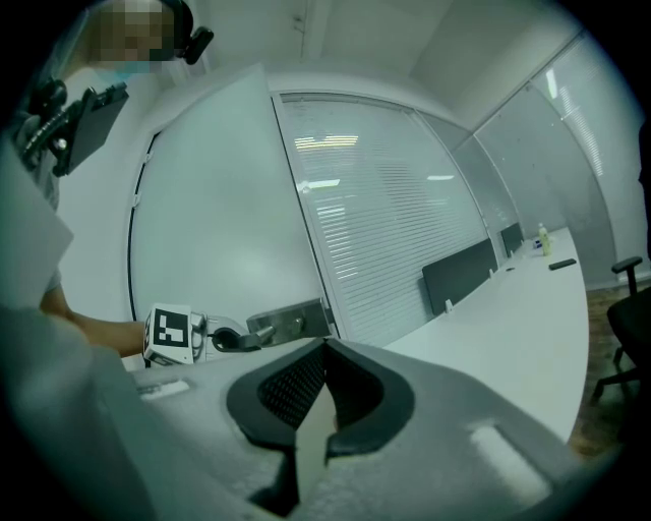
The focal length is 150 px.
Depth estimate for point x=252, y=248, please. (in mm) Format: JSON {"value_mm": 521}
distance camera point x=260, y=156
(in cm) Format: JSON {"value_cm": 59.1}
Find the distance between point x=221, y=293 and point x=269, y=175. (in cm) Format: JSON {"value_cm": 50.7}
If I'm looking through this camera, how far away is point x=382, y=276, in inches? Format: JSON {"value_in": 23.4}
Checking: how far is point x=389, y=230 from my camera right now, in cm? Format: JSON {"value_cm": 63.7}
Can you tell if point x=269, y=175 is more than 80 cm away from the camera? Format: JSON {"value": false}
